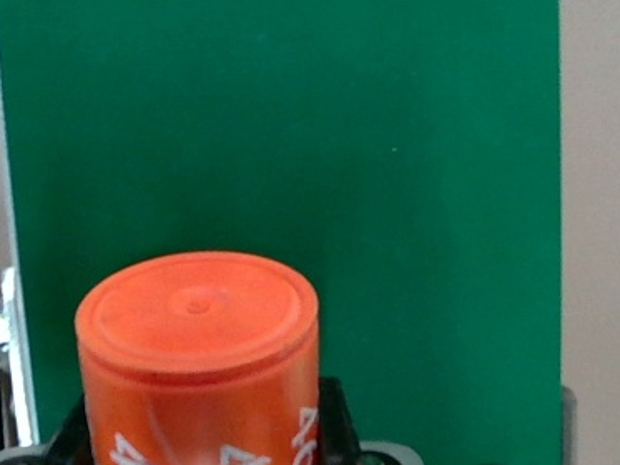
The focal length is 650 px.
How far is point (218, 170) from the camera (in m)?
0.161
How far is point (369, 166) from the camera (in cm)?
16.7
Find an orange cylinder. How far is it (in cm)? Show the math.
Location: (196, 342)
Edges: (87, 406), (316, 406)
Size in the image = 316 - 87 = 229 px
Actual size ≈ 4.3 cm
Depth = focal length * actual size / size in the image = 650 * 4.3 / 229 = 12.2 cm
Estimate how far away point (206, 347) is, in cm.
11.3
